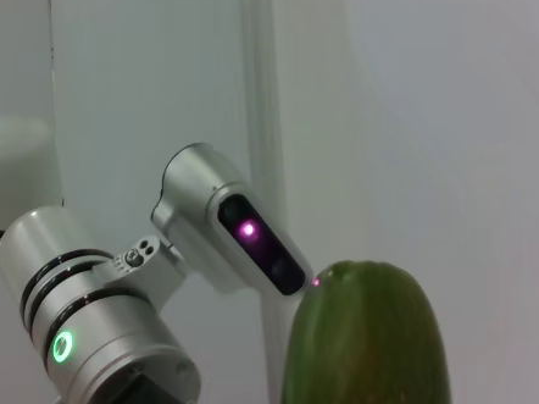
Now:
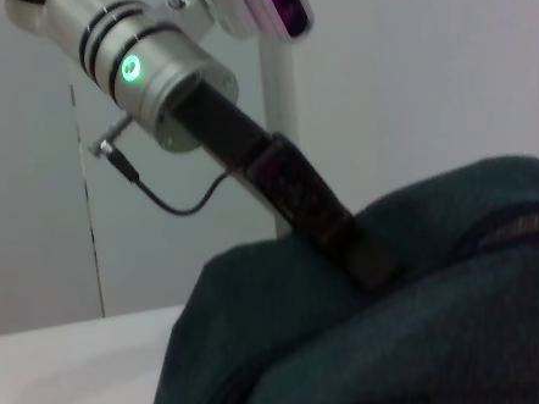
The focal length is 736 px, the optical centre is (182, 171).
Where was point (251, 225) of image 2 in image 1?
out of view
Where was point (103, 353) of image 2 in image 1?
out of view
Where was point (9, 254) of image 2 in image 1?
out of view
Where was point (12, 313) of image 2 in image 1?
out of view
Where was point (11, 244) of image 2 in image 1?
out of view
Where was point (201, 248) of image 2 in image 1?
out of view
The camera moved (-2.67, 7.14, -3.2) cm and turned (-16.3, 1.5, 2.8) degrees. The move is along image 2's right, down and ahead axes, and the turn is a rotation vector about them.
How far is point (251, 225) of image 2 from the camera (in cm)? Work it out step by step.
In image 1: out of view, so can't triangulate
Depth by eye ≈ 144.3 cm
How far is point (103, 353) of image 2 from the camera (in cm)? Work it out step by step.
In image 1: out of view, so can't triangulate
Depth by eye ≈ 64.1 cm
